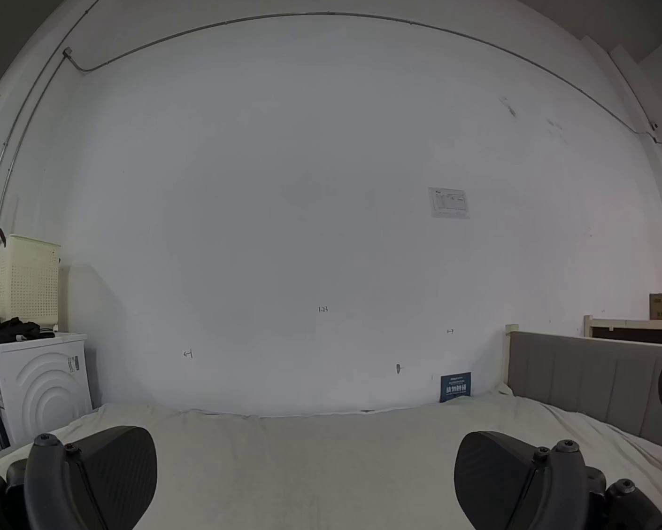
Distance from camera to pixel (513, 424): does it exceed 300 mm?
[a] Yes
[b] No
a
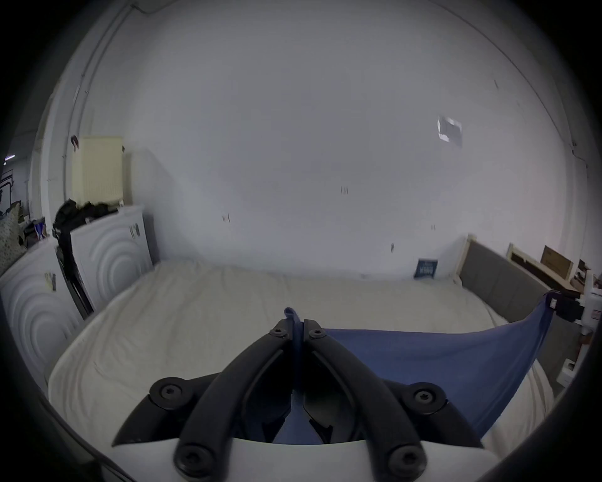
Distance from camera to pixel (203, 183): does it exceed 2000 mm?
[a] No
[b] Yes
a
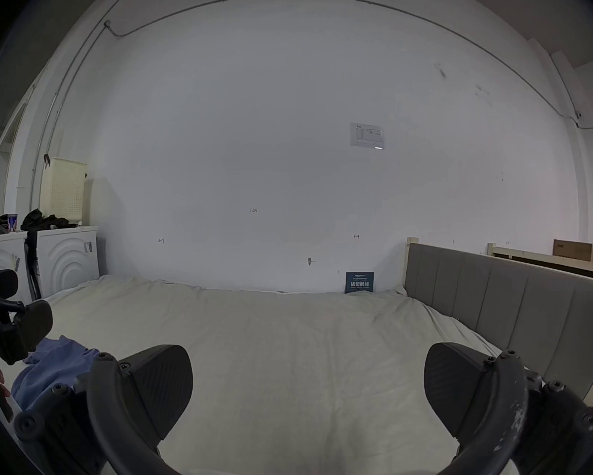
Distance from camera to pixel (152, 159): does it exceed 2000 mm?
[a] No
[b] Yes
a
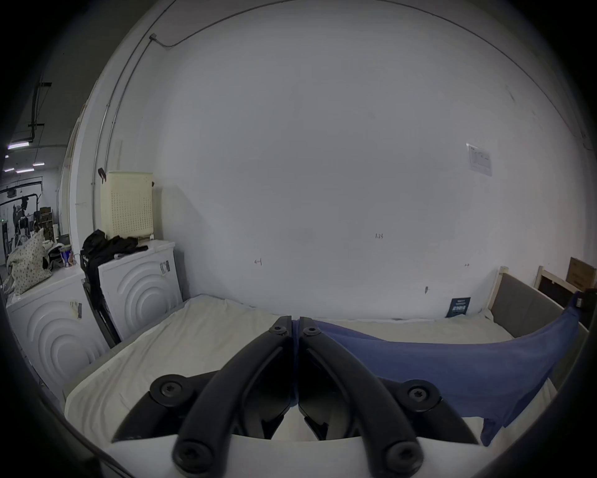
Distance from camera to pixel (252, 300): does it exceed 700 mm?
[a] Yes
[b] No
a
